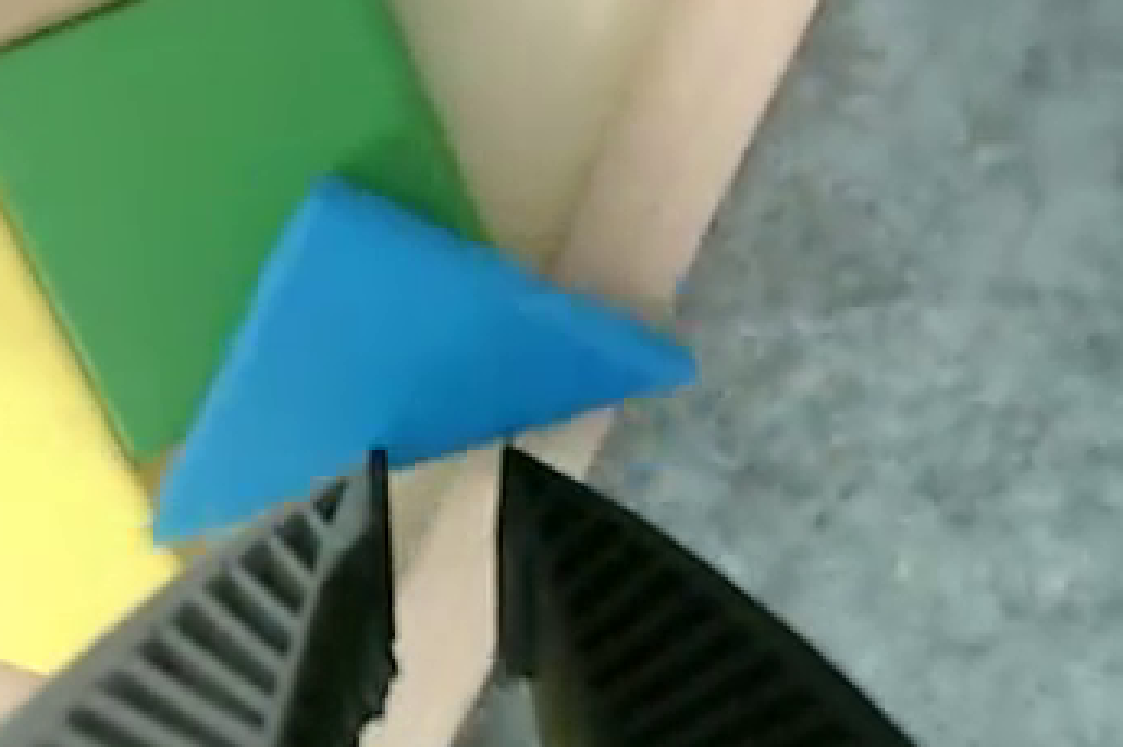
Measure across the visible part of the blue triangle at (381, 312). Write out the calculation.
Actual size ~ 2.5 cm
Edges: (339, 177), (426, 458)
Size in the image = sqrt((426 - 339)**2 + (458 - 177)**2) = 294 px
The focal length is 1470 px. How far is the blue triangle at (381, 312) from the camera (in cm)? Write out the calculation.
Distance = focal length * actual size / size in the image = 1470 * 2.5 / 294 = 12.5 cm
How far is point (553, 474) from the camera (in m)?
0.12
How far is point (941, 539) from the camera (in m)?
0.14
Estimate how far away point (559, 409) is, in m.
0.12
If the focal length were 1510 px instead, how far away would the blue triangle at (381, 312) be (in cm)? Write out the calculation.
Distance = focal length * actual size / size in the image = 1510 * 2.5 / 294 = 12.8 cm
